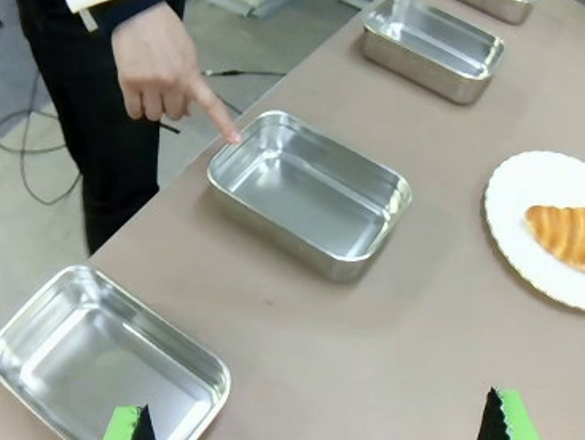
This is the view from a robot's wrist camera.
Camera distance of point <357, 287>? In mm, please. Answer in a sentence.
From where the picture was taken, point <357, 287> is about 561 mm away.
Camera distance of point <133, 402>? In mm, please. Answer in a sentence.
From where the picture was taken, point <133, 402> is about 462 mm away.
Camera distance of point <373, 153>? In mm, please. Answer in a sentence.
From where the picture was taken, point <373, 153> is about 672 mm away.
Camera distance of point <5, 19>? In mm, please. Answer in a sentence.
From where the picture was taken, point <5, 19> is about 2194 mm away.
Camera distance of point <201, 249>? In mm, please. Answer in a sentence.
From where the picture was taken, point <201, 249> is about 568 mm away.
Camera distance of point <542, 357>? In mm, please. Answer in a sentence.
From where the picture was taken, point <542, 357> is about 534 mm away.
